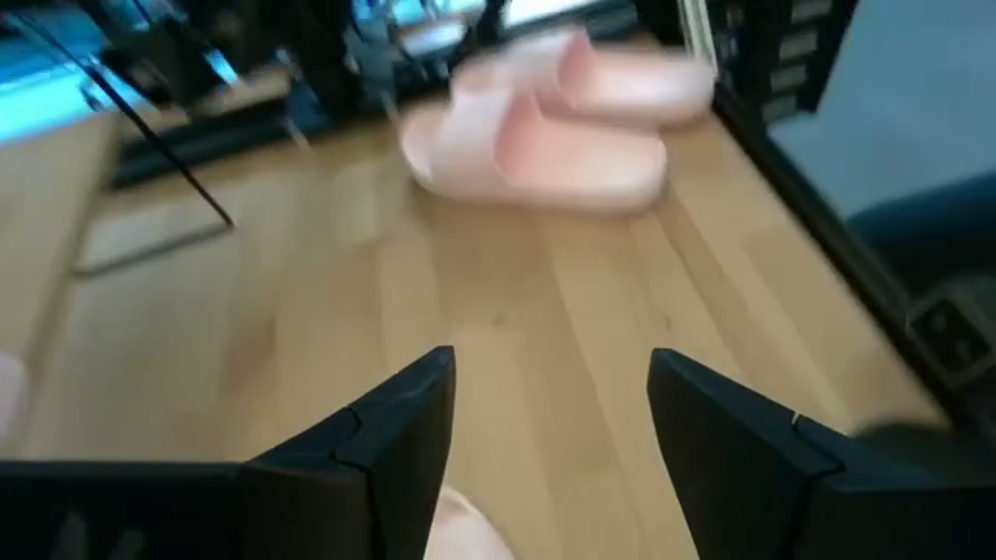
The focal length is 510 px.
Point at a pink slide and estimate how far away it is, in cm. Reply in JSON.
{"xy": [500, 154], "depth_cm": 42.3}
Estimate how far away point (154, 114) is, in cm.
64.4
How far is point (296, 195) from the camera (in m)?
0.517
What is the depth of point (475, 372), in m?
0.366
